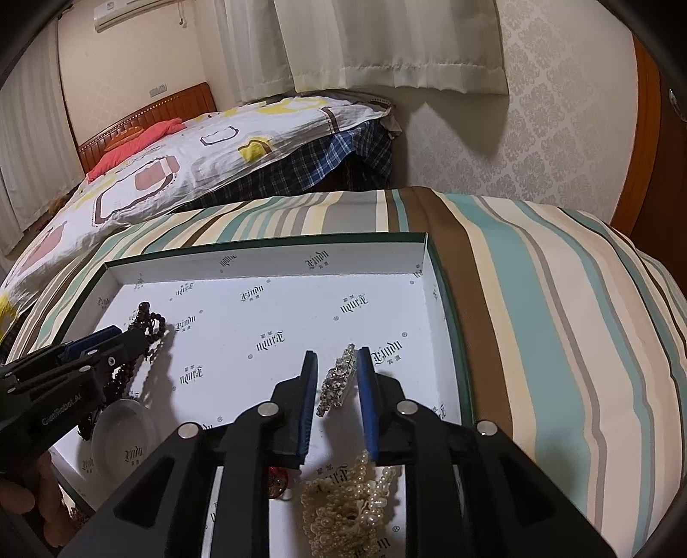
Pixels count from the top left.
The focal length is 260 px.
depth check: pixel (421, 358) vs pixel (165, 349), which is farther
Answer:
pixel (165, 349)
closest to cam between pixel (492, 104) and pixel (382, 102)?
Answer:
pixel (492, 104)
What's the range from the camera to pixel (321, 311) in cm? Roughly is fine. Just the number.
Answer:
17
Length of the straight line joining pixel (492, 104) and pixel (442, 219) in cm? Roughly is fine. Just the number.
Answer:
54
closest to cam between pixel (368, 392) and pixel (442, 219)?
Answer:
pixel (368, 392)
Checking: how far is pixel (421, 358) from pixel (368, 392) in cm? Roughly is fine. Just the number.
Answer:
6
